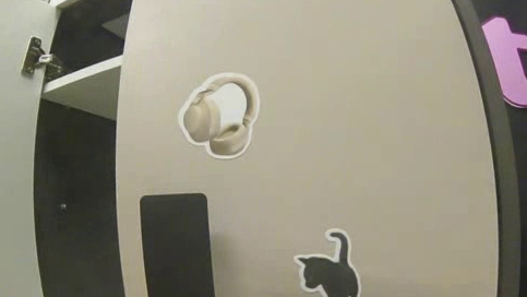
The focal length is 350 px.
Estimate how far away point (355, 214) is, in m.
0.25
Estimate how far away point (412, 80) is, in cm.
24.4
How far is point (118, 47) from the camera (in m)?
0.53
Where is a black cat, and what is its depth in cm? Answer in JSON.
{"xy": [326, 273], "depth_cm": 24.7}
